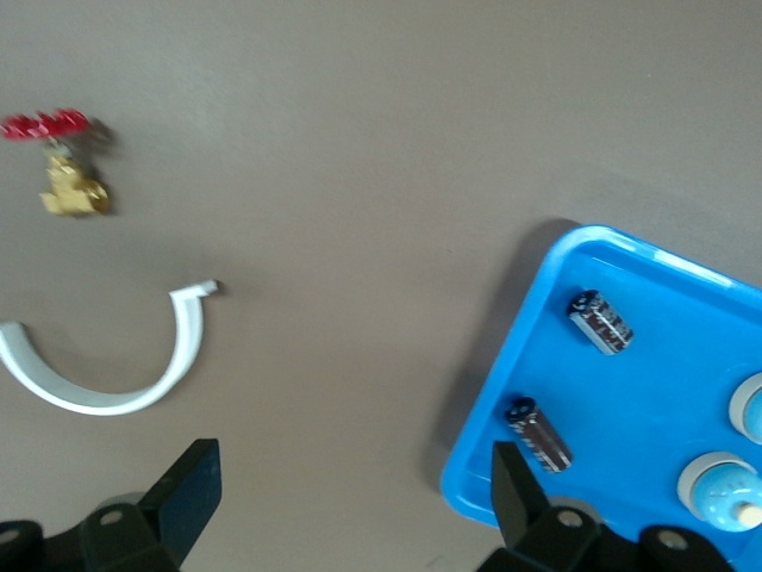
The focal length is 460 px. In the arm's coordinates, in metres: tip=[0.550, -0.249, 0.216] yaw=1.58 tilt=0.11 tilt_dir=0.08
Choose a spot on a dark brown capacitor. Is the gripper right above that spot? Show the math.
Dark brown capacitor: at (525, 417)
Going straight down, the gripper lands at: (370, 314)
Gap right in the image ≈ 0.124 m
Gap up in the image ≈ -0.082 m
Image right, in the arm's axes = (cos(yaw), sin(yaw)) = (cos(1.58), sin(1.58)) = (-0.009, 1.000)
Image up, in the arm's axes = (-sin(yaw), cos(yaw)) = (-1.000, -0.009)
Move = gap right * image right + gap up * image up = 0.124 * (-0.009, 1.000) + (-0.082) * (-1.000, -0.009) = (0.081, 0.125) m
Goal = tip + move = (0.550, -0.249) + (0.081, 0.125) = (0.631, -0.124) m
Distance to move = sqrt(0.081^2 + 0.125^2) = 0.149 m
Lined up (within 0.02 m)? 0.149 >= 0.02, so no
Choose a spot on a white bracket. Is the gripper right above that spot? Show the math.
White bracket: at (19, 356)
Going straight down, the gripper lands at: (370, 314)
Gap right in the image ≈ -0.289 m
Gap up in the image ≈ -0.028 m
Image right, in the arm's axes = (cos(yaw), sin(yaw)) = (cos(1.58), sin(1.58)) = (-0.009, 1.000)
Image up, in the arm's axes = (-sin(yaw), cos(yaw)) = (-1.000, -0.009)
Move = gap right * image right + gap up * image up = -0.289 * (-0.009, 1.000) + (-0.028) * (-1.000, -0.009) = (0.031, -0.289) m
Goal = tip + move = (0.550, -0.249) + (0.031, -0.289) = (0.581, -0.538) m
Distance to move = sqrt(0.031^2 + (-0.289)^2) = 0.291 m
Lined up (within 0.02 m)? 0.291 >= 0.02, so no
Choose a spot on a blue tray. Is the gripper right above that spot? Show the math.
Blue tray: at (638, 411)
Going straight down, the gripper lands at: (370, 314)
Gap right in the image ≈ 0.232 m
Gap up in the image ≈ -0.092 m
Image right, in the arm's axes = (cos(yaw), sin(yaw)) = (cos(1.58), sin(1.58)) = (-0.009, 1.000)
Image up, in the arm's axes = (-sin(yaw), cos(yaw)) = (-1.000, -0.009)
Move = gap right * image right + gap up * image up = 0.232 * (-0.009, 1.000) + (-0.092) * (-1.000, -0.009) = (0.090, 0.233) m
Goal = tip + move = (0.550, -0.249) + (0.090, 0.233) = (0.640, -0.016) m
Distance to move = sqrt(0.090^2 + 0.233^2) = 0.250 m
Lined up (within 0.02 m)? 0.250 >= 0.02, so no
